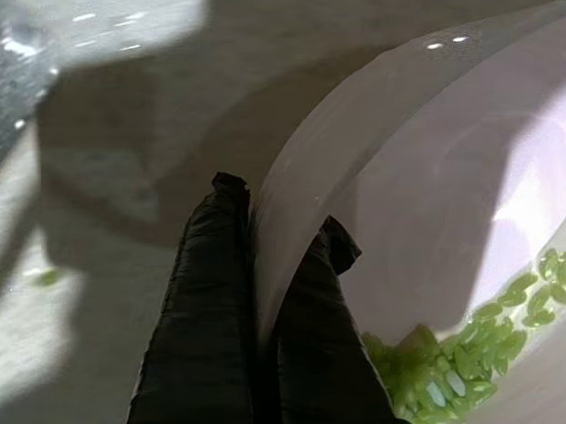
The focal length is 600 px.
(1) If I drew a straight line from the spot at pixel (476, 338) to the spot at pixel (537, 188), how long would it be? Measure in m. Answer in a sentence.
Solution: A straight line from the spot at pixel (476, 338) to the spot at pixel (537, 188) would be 0.043 m long.
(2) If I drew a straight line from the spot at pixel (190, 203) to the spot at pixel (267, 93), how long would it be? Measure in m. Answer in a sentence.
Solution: A straight line from the spot at pixel (190, 203) to the spot at pixel (267, 93) would be 0.040 m long.
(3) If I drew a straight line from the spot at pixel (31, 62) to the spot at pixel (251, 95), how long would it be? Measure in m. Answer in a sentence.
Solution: A straight line from the spot at pixel (31, 62) to the spot at pixel (251, 95) would be 0.063 m long.
